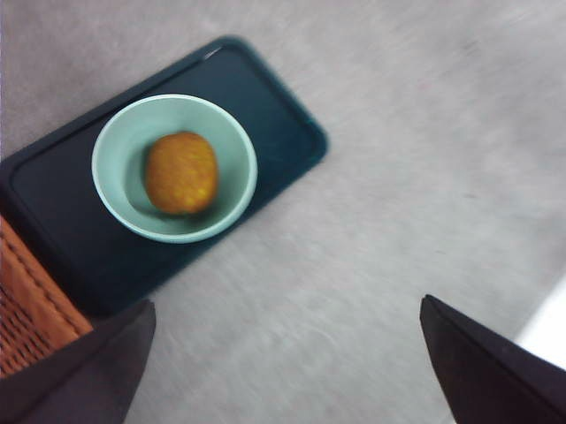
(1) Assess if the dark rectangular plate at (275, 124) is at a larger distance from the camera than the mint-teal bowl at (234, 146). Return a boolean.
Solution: true
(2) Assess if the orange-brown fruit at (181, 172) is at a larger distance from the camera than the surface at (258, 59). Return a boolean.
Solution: false
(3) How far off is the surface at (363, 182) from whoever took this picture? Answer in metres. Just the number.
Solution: 0.410
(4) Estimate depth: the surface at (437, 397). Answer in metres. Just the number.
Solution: 0.363
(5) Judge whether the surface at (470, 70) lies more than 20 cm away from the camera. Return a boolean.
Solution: true
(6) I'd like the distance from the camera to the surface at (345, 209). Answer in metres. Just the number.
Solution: 0.397
